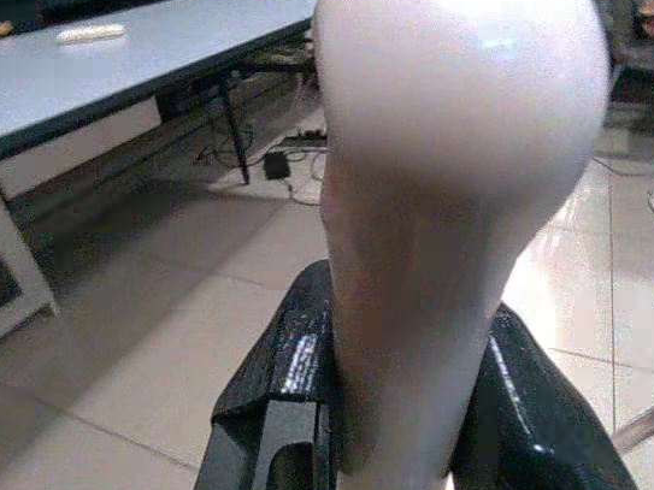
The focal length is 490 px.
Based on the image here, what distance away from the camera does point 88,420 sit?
3.380ft

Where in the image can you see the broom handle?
(452,178)

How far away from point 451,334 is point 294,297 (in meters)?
0.028

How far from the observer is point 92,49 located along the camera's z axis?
949 millimetres

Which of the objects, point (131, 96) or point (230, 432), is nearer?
point (230, 432)

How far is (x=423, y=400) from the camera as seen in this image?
61 mm

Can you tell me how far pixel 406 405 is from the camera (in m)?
0.062

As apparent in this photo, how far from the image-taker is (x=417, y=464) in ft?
0.231

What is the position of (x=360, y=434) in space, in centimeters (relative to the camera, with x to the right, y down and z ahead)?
(0.5, 2.7, 6.9)

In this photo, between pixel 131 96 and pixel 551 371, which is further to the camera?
pixel 131 96

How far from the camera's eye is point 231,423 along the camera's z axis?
0.062m

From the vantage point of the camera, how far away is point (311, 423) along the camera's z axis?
0.057 meters

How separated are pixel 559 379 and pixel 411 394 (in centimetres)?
2.9

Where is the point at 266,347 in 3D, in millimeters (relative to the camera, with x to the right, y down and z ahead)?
(-8, 14, 69)

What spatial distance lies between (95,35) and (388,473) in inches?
45.41

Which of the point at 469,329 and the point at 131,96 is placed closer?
the point at 469,329

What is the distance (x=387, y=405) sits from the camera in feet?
0.207
